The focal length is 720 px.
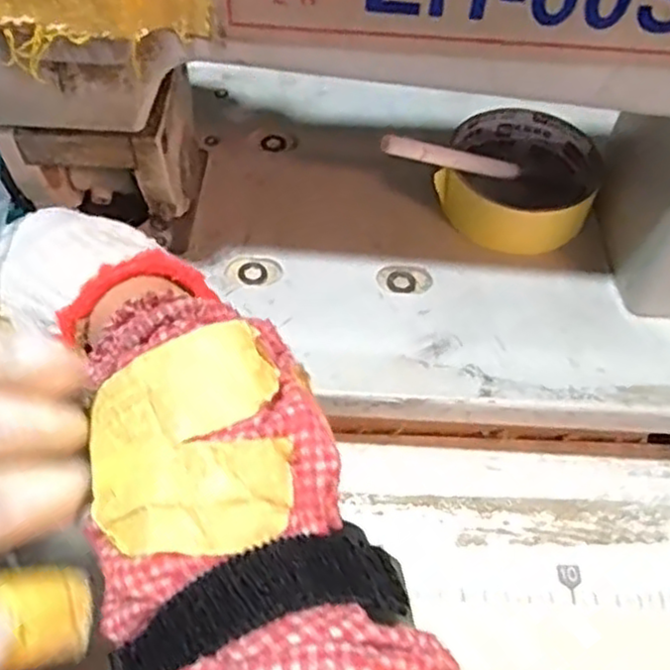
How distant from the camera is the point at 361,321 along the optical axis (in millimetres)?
347

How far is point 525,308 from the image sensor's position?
1.165 ft

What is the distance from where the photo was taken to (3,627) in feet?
0.56

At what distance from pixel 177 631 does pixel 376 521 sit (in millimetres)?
164

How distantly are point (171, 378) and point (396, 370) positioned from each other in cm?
14.7

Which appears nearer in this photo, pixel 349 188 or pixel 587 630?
pixel 587 630

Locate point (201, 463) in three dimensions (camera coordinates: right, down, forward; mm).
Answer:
(-35, 34, 191)

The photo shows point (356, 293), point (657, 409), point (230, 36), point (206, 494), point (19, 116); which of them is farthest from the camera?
point (356, 293)

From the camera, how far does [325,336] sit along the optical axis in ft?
1.12

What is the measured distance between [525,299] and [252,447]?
210 millimetres

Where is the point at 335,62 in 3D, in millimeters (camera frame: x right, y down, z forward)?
(0, -97, 256)

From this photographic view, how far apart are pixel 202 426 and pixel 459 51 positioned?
156mm

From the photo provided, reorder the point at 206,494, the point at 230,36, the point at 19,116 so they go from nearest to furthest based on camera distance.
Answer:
the point at 206,494
the point at 230,36
the point at 19,116

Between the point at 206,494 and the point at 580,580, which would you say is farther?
the point at 580,580

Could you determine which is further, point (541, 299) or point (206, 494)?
point (541, 299)

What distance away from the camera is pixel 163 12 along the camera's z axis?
241mm

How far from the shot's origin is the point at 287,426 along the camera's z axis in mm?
198

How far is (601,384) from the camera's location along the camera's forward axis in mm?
329

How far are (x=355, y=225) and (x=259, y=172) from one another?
6.5 centimetres

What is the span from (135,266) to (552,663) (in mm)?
237

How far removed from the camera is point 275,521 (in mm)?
192

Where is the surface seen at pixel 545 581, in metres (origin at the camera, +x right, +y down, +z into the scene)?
(0.097, 0.113, 0.329)

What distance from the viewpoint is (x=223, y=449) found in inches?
7.51
